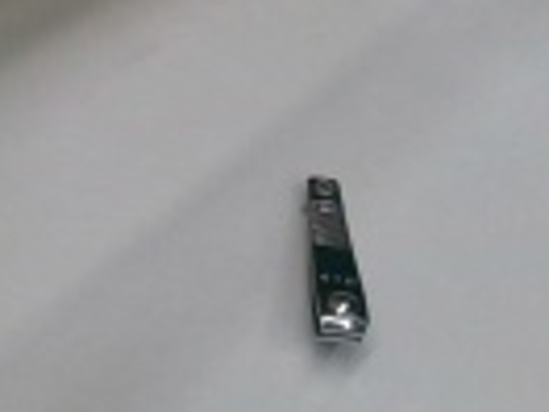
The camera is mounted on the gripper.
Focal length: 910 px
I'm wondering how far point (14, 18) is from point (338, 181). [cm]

11.7

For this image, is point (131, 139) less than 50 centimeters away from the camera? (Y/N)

Y

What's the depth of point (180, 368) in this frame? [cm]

21.5

